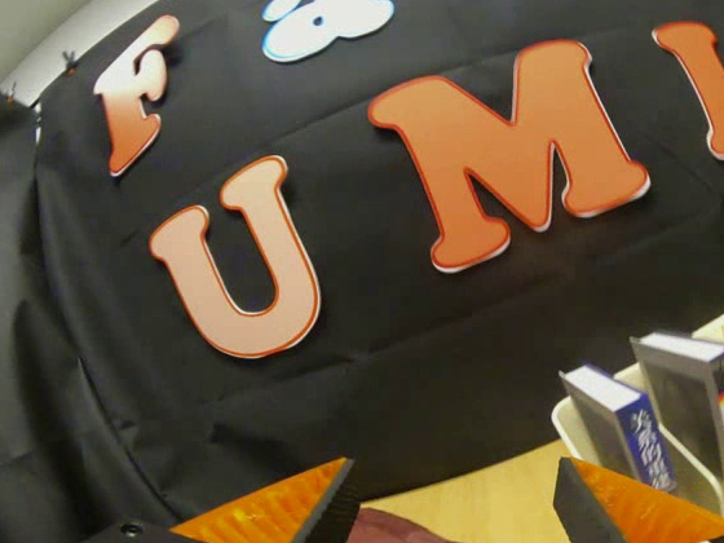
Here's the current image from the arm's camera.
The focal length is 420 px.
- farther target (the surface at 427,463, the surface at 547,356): The surface at 427,463
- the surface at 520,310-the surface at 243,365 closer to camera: The surface at 520,310
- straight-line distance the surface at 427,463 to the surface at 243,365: 34.4 cm
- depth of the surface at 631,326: 49.2 cm
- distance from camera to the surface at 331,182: 53.5 cm
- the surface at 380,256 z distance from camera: 54.6 cm
